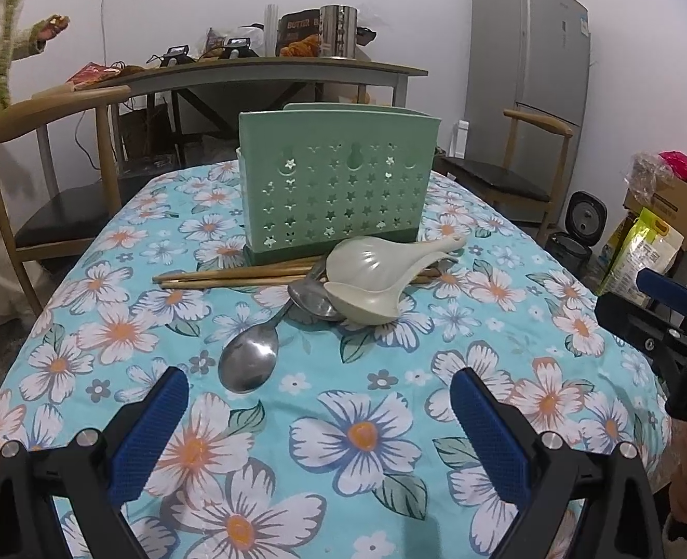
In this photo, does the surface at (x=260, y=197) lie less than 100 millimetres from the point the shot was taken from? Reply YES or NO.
NO

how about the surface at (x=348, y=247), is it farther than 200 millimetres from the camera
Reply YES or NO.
YES

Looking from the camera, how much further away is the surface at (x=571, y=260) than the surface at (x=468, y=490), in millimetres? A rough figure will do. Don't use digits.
one thousand one hundred seventy-one millimetres

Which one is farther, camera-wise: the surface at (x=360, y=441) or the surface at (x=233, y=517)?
the surface at (x=360, y=441)

